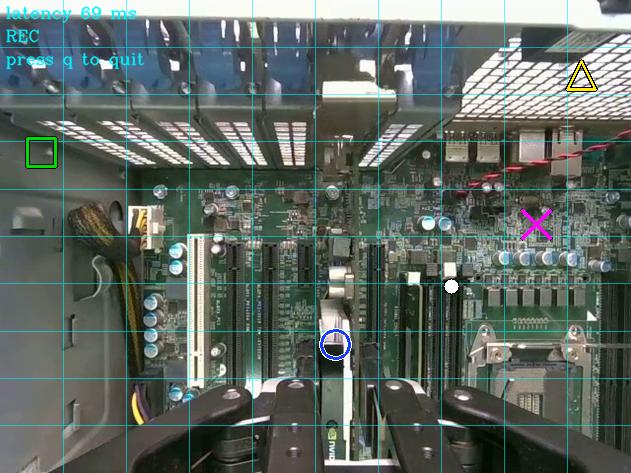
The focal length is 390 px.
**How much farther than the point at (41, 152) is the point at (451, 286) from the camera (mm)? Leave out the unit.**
75

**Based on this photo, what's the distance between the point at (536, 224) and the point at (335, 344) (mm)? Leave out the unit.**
164

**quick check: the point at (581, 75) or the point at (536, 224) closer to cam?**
point at (581, 75)

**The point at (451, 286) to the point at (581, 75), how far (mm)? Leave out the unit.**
122

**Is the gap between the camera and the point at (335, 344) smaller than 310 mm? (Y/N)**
Y.

